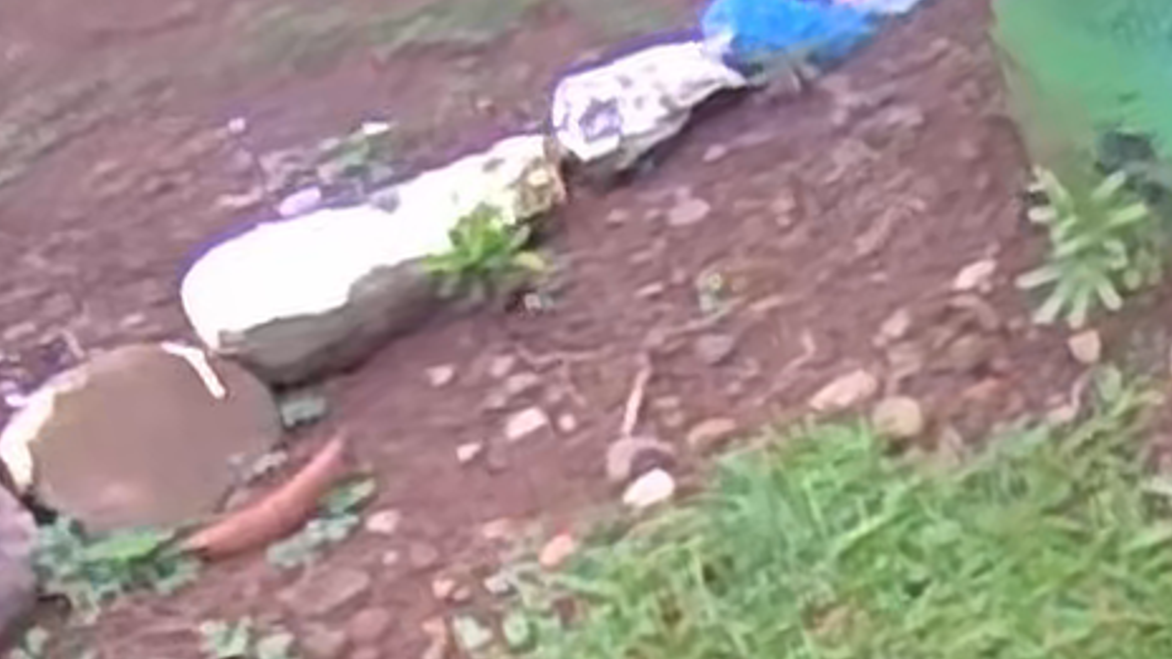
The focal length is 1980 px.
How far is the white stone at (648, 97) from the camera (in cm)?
122.4
